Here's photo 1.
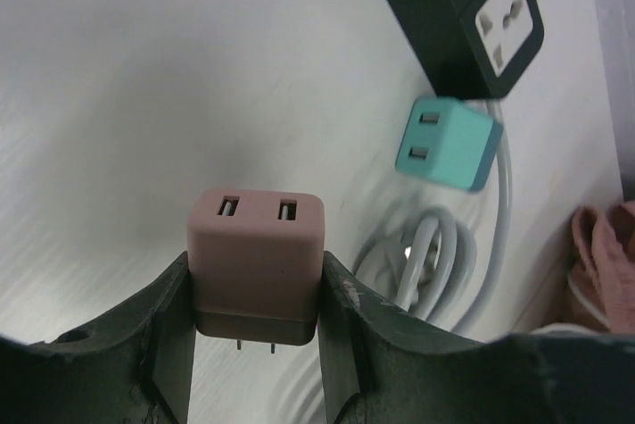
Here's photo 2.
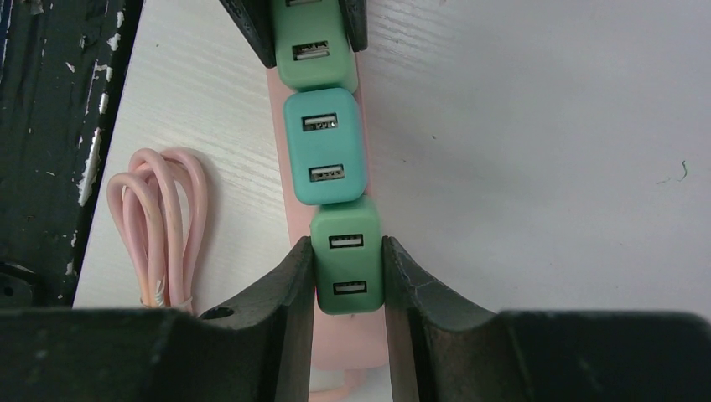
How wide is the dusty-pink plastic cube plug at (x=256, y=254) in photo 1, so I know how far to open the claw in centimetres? Edge to edge, the dusty-pink plastic cube plug at (x=256, y=254) in photo 1 spans 3.9 cm.
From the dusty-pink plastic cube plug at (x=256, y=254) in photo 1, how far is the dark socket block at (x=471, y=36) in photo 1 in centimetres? The Euclidean distance from the dusty-pink plastic cube plug at (x=256, y=254) in photo 1 to the dark socket block at (x=471, y=36) in photo 1 measures 14.4 cm.
